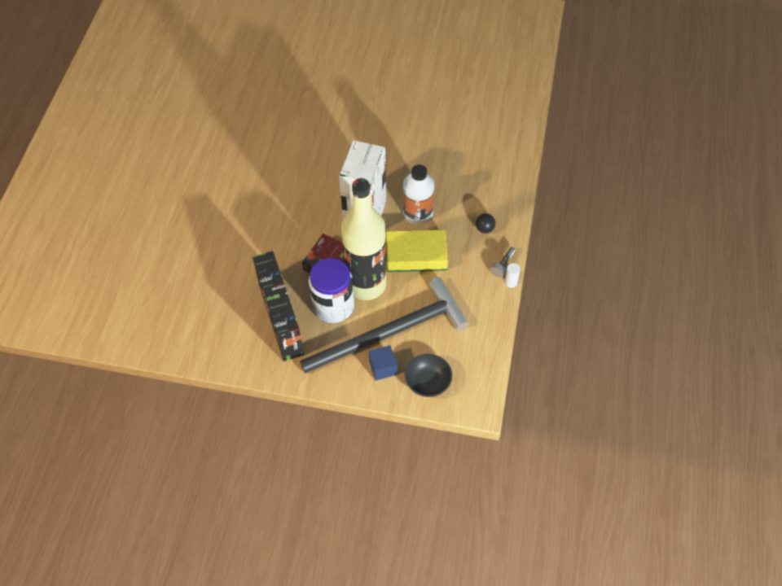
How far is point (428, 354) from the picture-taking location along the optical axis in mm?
1734

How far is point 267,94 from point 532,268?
106.2cm

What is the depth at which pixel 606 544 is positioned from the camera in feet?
7.890

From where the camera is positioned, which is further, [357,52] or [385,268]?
[357,52]

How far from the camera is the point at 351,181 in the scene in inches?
69.70

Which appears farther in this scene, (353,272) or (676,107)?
(676,107)

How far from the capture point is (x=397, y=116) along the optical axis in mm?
2065

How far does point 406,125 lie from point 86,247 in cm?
69.7

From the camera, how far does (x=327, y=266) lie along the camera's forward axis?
5.689ft

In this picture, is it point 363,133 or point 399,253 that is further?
point 363,133

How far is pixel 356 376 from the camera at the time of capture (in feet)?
5.718

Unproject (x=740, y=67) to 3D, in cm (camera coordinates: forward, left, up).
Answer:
(324.8, -117.0, 75.3)

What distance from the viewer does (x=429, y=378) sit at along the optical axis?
173.5 cm

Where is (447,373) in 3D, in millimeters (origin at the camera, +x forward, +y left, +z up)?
(1726, -101, -143)

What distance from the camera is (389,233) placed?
1.867 meters

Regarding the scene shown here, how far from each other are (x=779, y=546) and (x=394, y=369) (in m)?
1.269

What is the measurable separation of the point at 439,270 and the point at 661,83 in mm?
1704
